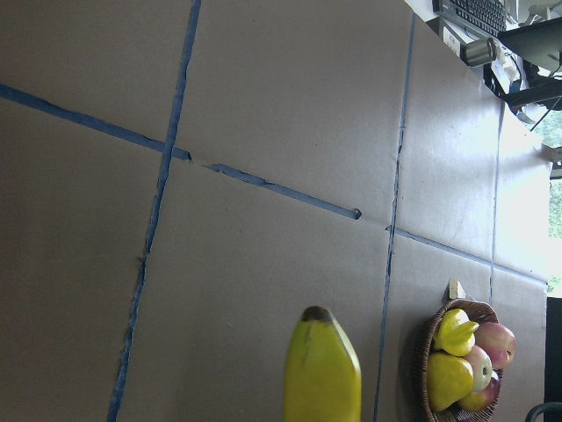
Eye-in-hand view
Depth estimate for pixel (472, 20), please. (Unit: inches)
I'd estimate 43.5 in.
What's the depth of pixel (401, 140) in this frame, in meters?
Approximately 0.680 m.
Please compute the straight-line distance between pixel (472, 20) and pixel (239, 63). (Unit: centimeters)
It's about 92.7 cm.
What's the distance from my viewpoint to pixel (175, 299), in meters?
About 0.396 m.
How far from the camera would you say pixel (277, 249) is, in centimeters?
Roughly 48.7 cm from the viewpoint.
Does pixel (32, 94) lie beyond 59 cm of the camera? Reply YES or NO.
NO
